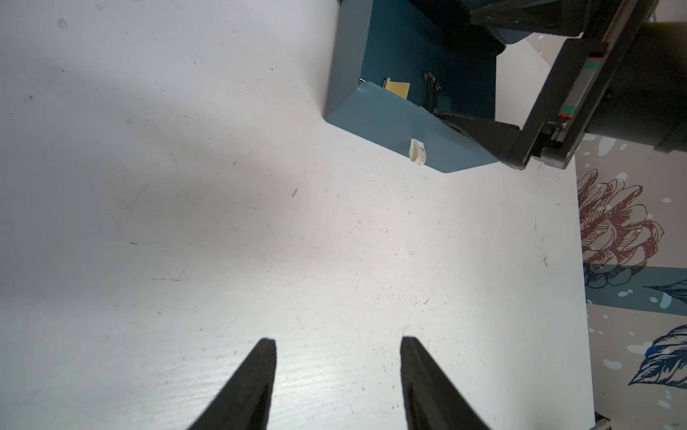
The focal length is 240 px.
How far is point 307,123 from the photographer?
0.223 meters

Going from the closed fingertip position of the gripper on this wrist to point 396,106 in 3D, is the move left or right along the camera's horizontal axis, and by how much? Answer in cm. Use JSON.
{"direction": "right", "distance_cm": 4.7}

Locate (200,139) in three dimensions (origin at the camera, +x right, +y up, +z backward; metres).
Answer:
(-0.101, 0.048, -0.176)

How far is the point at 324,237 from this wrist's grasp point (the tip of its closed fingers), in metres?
0.127

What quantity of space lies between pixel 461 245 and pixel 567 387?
373 mm

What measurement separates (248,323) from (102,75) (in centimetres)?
18.0

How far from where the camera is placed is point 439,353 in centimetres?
27.5

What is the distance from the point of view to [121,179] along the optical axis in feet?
0.495

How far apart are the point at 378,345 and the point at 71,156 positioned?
26.5 cm

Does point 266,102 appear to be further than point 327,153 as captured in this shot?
No

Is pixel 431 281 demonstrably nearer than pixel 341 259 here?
No

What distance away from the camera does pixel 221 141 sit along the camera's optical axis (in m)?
0.183

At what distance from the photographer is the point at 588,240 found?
0.589m

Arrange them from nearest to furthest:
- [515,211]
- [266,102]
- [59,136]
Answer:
[59,136]
[266,102]
[515,211]

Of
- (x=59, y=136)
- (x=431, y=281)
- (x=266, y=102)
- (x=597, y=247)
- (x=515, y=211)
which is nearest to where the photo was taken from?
(x=59, y=136)

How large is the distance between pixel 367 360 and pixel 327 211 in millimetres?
136

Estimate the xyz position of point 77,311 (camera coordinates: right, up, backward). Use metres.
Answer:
(-0.147, -0.054, -0.135)

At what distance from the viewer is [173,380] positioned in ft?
0.501

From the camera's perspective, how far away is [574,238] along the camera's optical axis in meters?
0.524

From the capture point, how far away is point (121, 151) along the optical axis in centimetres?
15.2

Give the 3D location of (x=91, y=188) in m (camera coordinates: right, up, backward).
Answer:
(-0.148, 0.012, -0.143)

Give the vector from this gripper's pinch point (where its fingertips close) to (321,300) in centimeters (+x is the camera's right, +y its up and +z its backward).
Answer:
(-1.6, -2.3, -11.4)

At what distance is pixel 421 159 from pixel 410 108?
2.23 inches

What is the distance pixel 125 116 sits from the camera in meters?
0.155

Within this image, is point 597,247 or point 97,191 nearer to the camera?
point 97,191

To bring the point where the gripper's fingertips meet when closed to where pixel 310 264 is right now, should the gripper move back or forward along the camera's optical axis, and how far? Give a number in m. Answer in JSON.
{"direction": "forward", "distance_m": 0.113}

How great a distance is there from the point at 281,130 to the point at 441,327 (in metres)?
0.267
